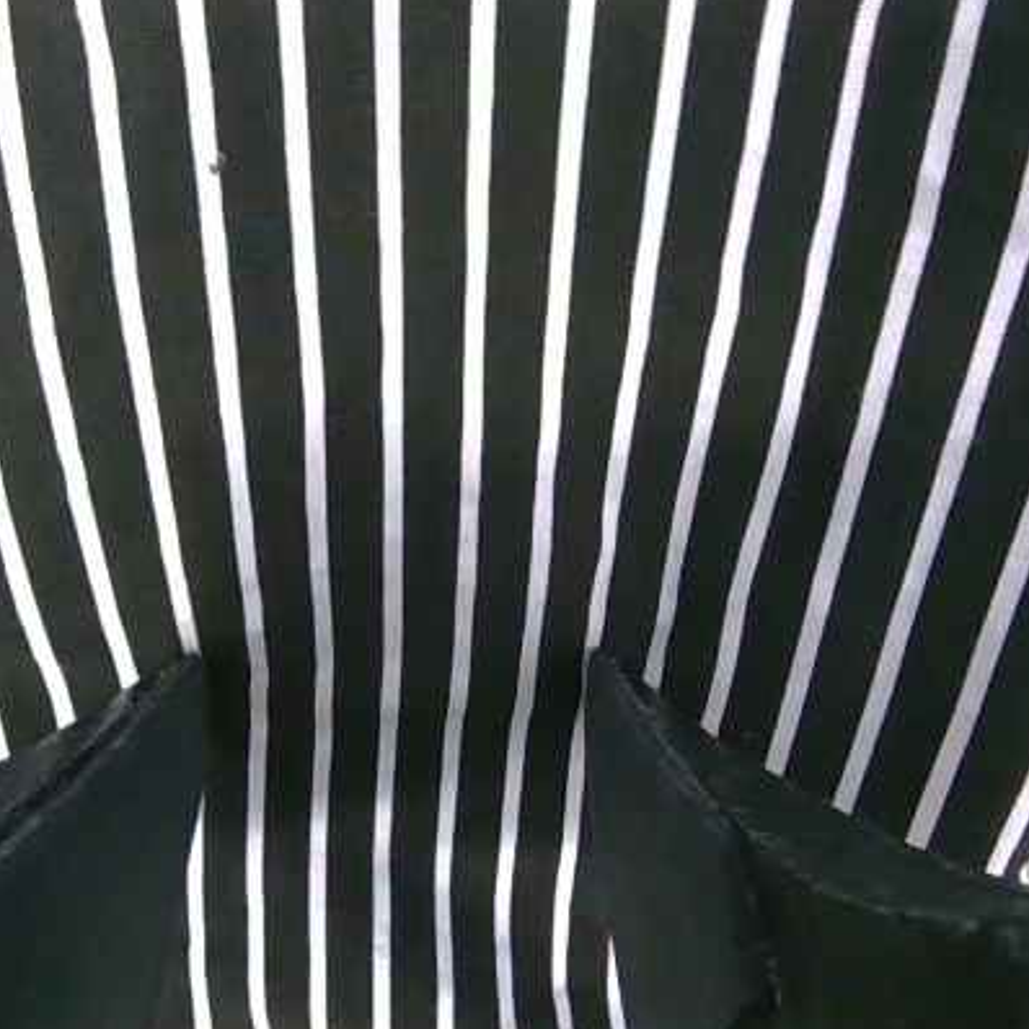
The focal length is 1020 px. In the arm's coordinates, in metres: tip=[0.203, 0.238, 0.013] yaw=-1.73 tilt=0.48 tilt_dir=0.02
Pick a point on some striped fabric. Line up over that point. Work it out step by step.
Striped fabric: pixel (389, 329)
Where the gripper would land: (392, 684)
Error right in the picture ≈ 0.001 m
Error up in the picture ≈ 0.052 m
Picture right, in the arm's axes = (cos(yaw), sin(yaw)) = (cos(-1.73), sin(-1.73)) = (-0.159, -0.987)
Picture up, in the arm's axes = (-sin(yaw), cos(yaw)) = (0.987, -0.159)
Move = error right × picture right + error up × picture up = 0.001 × (-0.159, -0.987) + 0.052 × (0.987, -0.159) = (0.051, -0.009) m
New position = tip + move = (0.203, 0.238) + (0.051, -0.009) = (0.254, 0.229) m
Distance to move = √(0.051² + (-0.009)²) = 0.052 m
Already lined up (within 0.02 m)? 0.052 ≥ 0.02, so no
